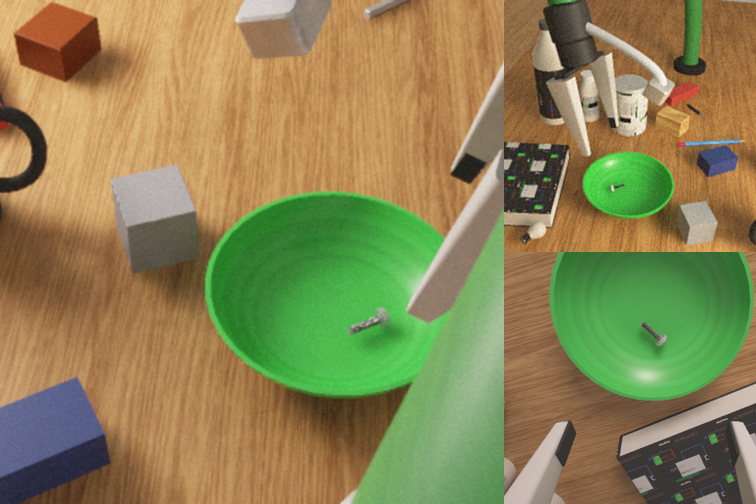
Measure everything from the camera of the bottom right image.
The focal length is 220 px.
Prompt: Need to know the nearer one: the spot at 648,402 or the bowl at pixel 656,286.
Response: The bowl at pixel 656,286

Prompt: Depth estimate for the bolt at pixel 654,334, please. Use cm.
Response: 19.2 centimetres

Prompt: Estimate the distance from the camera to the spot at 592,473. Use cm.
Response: 28.5 centimetres

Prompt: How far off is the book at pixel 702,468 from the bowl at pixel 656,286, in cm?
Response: 18.6 centimetres

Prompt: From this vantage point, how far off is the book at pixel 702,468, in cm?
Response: 23.1 centimetres

